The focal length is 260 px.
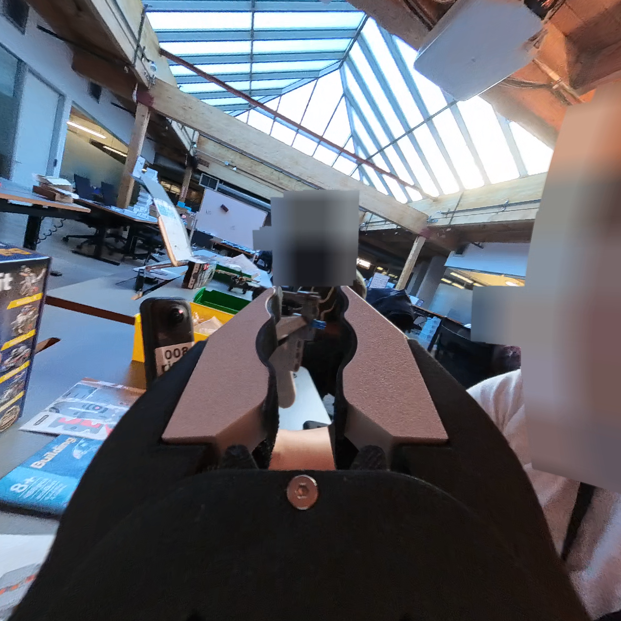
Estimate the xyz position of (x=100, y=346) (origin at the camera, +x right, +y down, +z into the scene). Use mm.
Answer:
(-451, 78, 559)

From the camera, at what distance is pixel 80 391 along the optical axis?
0.421 m

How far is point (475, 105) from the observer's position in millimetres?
4508

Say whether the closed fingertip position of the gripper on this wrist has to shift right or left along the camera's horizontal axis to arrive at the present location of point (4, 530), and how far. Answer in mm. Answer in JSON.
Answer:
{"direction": "left", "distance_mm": 278}

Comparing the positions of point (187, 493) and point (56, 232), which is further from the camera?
point (56, 232)

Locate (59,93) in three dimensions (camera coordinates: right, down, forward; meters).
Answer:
(-4.705, -4.068, 4.887)

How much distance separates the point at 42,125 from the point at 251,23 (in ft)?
13.993

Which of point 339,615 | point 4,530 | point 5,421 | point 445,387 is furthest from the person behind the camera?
point 5,421

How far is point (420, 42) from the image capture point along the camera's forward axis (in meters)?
1.997

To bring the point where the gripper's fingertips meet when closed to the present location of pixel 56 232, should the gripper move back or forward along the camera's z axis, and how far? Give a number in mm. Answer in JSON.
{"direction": "forward", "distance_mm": 4025}

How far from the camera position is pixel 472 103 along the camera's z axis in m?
4.544

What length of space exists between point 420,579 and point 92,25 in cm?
726.2

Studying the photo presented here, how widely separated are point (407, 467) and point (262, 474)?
32 millimetres

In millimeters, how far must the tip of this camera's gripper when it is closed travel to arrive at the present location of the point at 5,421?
426

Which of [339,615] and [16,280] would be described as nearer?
[339,615]

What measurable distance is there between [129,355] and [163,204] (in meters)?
0.997

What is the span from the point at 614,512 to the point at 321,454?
30.5cm

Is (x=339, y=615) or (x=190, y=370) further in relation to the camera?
(x=190, y=370)

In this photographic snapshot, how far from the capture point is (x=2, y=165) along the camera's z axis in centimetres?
431.6

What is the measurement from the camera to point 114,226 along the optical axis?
408.5 cm

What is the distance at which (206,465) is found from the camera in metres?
0.061

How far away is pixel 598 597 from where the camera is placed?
9.39 inches

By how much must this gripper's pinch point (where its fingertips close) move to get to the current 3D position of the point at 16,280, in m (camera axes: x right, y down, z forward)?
(-0.298, -0.016, 0.112)

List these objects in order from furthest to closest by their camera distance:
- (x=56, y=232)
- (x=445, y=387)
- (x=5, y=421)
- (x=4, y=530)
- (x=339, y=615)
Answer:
(x=56, y=232) → (x=5, y=421) → (x=4, y=530) → (x=445, y=387) → (x=339, y=615)

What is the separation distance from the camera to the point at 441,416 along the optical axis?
0.068 meters

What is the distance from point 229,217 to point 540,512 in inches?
164.90

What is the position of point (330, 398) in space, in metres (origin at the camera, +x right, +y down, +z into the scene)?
(0.121, 0.538, 1.585)
